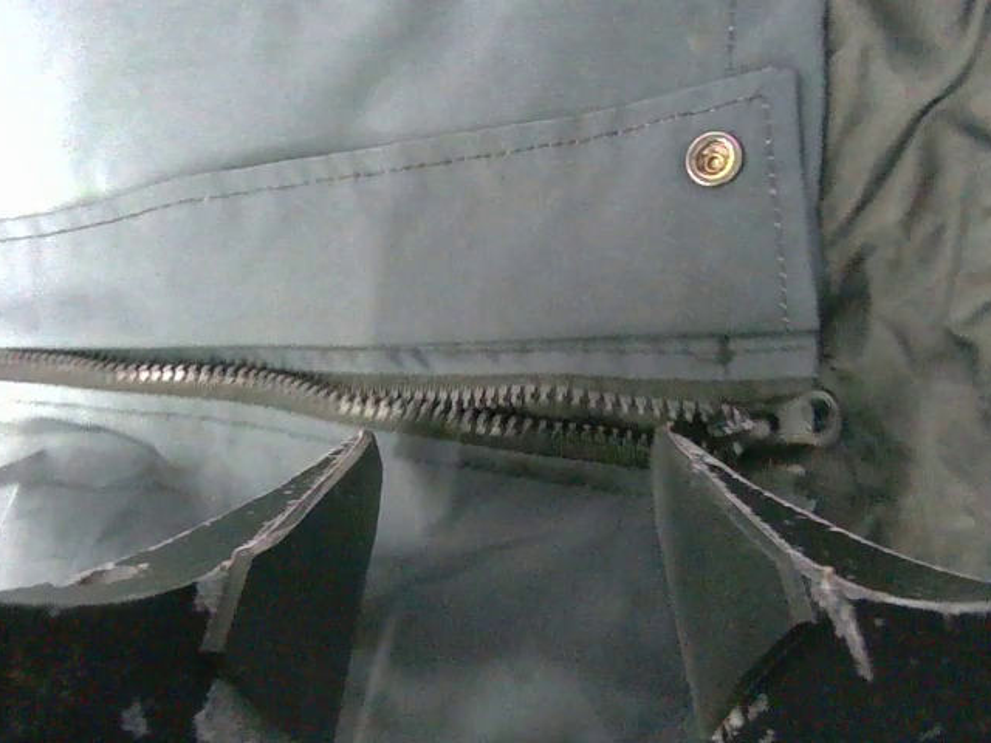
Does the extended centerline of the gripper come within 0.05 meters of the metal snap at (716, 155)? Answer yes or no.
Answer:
no
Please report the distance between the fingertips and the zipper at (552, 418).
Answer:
approximately 0.01 meters
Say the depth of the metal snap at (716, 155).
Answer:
approximately 0.14 meters
